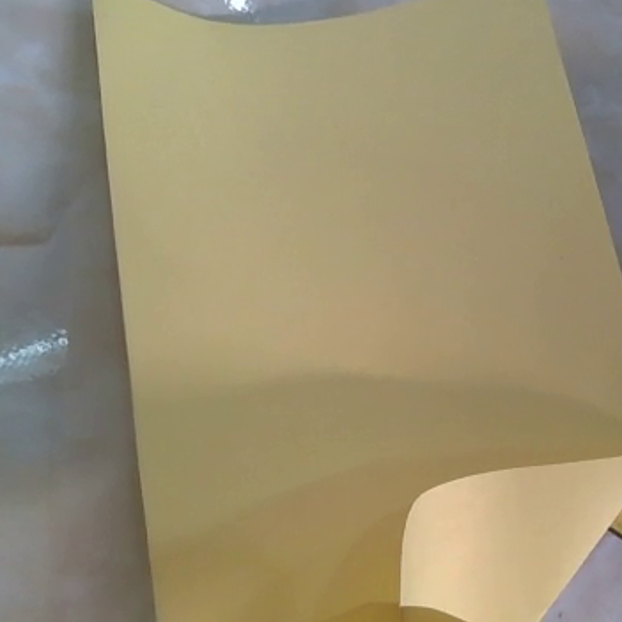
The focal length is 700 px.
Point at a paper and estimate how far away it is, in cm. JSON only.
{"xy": [376, 309], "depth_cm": 13.8}
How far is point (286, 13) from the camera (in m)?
0.161
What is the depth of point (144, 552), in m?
0.144
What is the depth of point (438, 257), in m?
0.138
